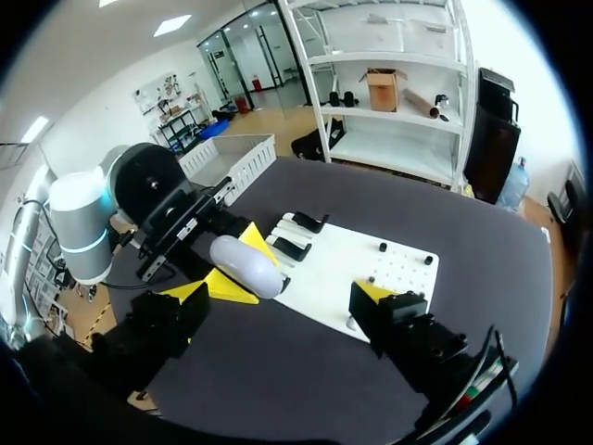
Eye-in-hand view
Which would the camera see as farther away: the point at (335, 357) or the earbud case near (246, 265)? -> the point at (335, 357)
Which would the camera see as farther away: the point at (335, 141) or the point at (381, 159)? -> the point at (335, 141)
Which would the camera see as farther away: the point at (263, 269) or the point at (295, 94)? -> the point at (295, 94)
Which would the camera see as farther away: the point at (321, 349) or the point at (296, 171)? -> the point at (296, 171)
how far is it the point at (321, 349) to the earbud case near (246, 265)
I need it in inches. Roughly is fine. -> 8 inches
